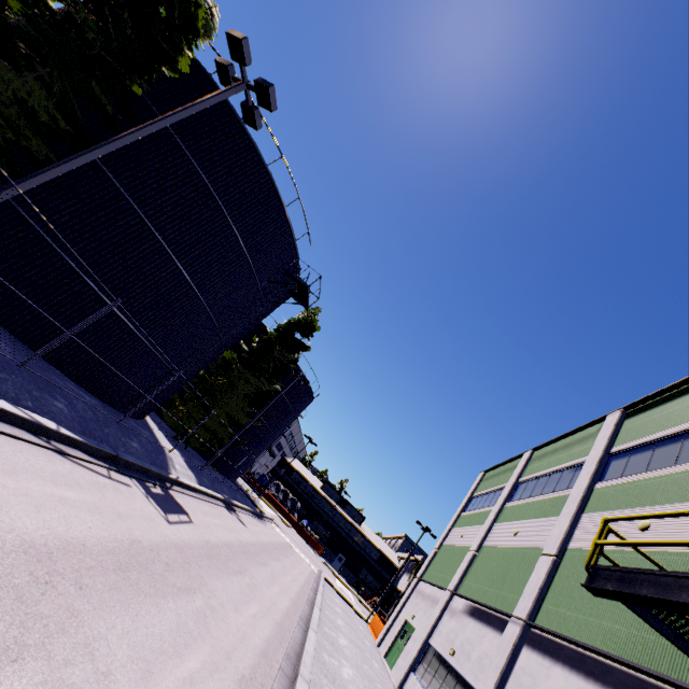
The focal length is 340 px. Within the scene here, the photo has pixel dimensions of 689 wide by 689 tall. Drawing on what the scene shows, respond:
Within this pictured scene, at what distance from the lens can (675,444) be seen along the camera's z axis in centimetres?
1151

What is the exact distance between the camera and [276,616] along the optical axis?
1105 cm

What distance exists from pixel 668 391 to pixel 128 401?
23288mm

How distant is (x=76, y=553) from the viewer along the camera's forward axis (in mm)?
5309

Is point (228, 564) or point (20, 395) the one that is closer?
point (20, 395)

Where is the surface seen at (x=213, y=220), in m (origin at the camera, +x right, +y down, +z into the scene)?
(-5.90, -5.61, 15.54)

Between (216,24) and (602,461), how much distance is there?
2345 centimetres

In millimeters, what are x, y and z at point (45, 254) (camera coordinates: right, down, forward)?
(-10521, -3166, 12133)

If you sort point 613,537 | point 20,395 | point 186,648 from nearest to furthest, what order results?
point 186,648 < point 20,395 < point 613,537

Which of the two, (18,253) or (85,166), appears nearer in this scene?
(18,253)

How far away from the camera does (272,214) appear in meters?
17.5

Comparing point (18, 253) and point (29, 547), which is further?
point (18, 253)

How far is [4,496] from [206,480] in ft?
62.4

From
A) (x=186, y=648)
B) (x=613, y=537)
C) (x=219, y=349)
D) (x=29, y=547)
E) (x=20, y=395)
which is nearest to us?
(x=29, y=547)

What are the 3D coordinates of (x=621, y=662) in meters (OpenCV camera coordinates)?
(6.24, 7.16, 7.75)

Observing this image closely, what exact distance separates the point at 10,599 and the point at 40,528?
1.62m

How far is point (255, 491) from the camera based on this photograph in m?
55.3

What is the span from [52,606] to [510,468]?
26045mm

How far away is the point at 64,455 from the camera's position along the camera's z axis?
25.6ft

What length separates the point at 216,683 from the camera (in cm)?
556

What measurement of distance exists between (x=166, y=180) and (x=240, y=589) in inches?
596

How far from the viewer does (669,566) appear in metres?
8.54

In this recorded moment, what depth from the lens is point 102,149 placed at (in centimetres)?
863
